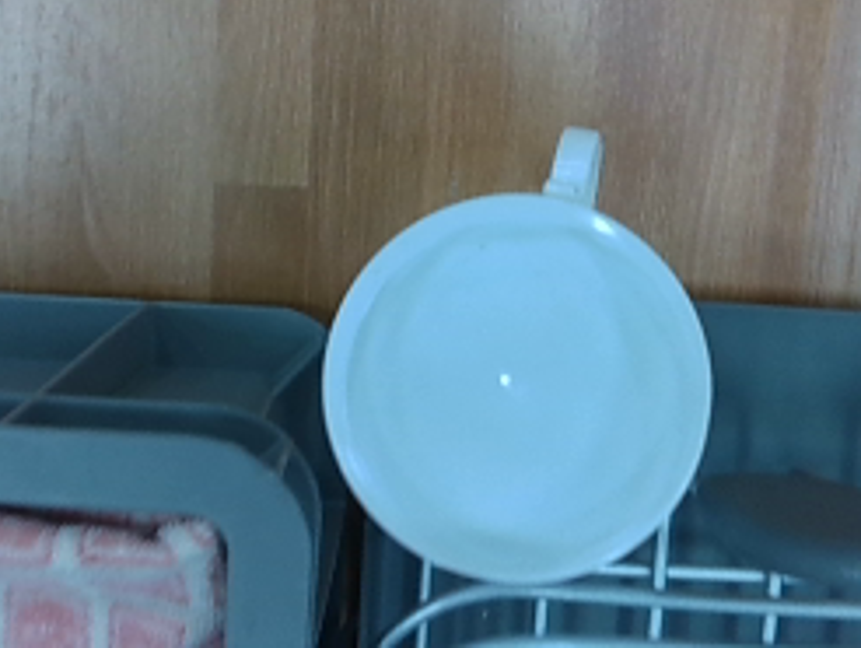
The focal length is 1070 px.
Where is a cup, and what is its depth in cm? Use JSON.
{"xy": [523, 387], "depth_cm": 19.1}
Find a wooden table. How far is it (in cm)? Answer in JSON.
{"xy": [250, 19], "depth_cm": 30.3}
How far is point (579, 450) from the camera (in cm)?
18.8
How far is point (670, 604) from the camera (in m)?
0.25
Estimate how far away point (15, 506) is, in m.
0.21
